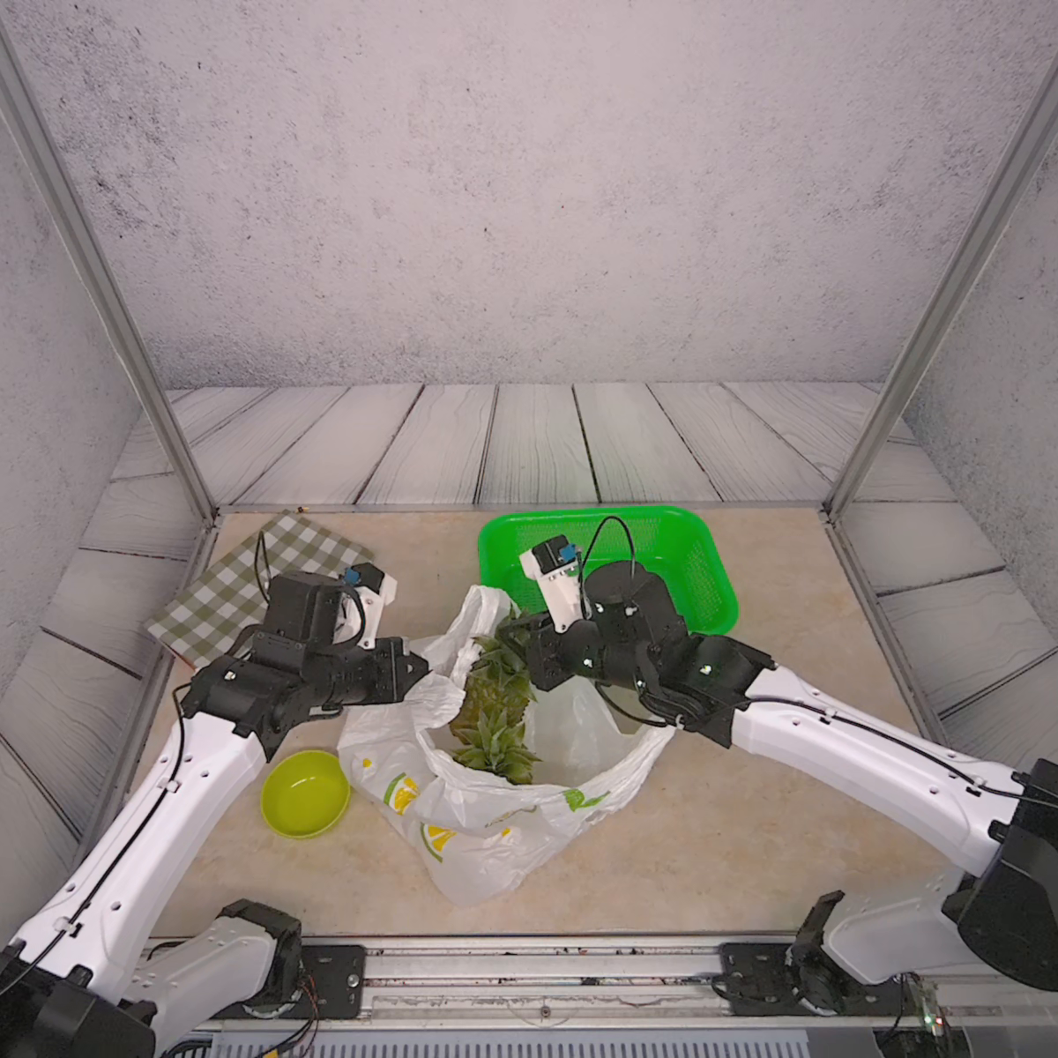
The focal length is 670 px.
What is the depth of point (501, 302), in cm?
97.9
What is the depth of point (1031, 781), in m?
0.439
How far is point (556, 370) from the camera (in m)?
1.068
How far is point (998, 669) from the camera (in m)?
0.888
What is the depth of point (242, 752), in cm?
49.4
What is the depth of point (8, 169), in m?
0.773
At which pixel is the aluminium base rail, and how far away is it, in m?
(760, 978), 0.744 m
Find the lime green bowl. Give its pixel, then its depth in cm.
(306, 795), 86.3 cm
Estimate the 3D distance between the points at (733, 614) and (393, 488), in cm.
63.5
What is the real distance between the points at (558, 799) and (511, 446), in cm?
66.3
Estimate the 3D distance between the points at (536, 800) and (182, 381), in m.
0.853
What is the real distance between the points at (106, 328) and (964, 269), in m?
1.204
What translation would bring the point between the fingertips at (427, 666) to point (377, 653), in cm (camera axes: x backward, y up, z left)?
9.0, 2.8, 4.2
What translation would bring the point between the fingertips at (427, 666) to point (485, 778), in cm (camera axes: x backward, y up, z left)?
8.4, -9.9, -6.7
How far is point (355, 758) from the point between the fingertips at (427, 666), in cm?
15.2
